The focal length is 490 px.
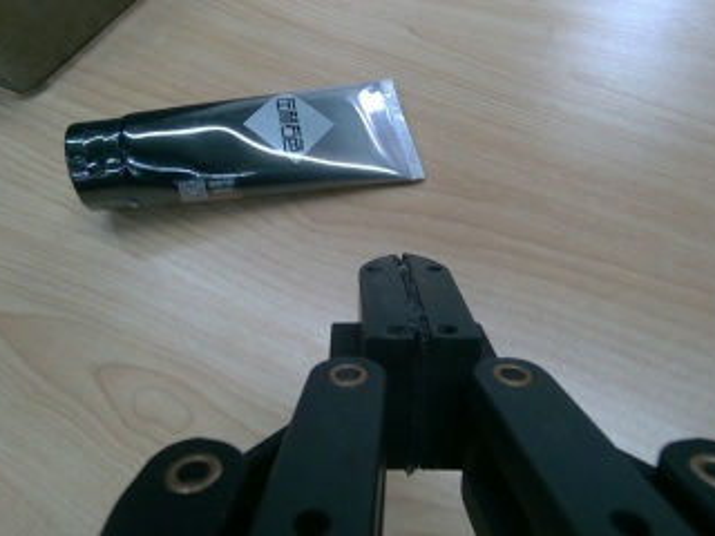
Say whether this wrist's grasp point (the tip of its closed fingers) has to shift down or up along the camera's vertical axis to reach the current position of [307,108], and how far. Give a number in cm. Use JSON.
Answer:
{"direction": "up", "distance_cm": 7.8}

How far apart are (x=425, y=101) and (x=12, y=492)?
23.5cm

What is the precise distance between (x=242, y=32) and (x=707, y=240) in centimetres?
25.7

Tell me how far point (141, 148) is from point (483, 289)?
0.490ft

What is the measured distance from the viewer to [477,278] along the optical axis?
0.193 m

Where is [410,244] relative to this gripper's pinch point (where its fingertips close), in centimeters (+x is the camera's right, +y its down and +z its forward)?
(1.3, -1.6, 9.1)

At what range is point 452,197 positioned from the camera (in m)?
0.213

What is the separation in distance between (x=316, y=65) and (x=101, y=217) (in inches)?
5.27

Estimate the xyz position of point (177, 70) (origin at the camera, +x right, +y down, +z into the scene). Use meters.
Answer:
(-0.100, -0.110, 0.269)

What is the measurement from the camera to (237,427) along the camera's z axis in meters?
0.172

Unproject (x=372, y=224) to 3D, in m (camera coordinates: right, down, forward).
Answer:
(0.006, -0.019, 0.209)

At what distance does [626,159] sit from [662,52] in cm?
7.8

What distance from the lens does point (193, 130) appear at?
203 millimetres

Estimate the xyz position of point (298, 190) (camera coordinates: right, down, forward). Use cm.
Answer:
(-2.6, -3.4, 21.4)

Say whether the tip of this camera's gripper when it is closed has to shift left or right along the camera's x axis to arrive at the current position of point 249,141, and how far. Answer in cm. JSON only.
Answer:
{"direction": "left", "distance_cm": 5.5}

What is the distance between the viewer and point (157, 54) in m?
0.276

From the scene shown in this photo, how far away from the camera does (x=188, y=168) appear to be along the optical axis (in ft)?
0.656

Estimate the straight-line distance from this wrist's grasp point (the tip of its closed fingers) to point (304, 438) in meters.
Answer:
0.059

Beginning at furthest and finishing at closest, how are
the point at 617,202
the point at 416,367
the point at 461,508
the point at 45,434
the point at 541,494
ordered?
1. the point at 617,202
2. the point at 45,434
3. the point at 461,508
4. the point at 416,367
5. the point at 541,494

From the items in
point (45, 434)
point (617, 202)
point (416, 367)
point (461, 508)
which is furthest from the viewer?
point (617, 202)

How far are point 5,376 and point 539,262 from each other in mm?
215

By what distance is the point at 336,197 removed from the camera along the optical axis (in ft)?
0.713

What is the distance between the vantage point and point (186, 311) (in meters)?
0.196

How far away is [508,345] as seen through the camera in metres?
0.179

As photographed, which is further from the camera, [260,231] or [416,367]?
[260,231]

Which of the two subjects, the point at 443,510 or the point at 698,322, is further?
the point at 698,322

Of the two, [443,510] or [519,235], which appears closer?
[443,510]
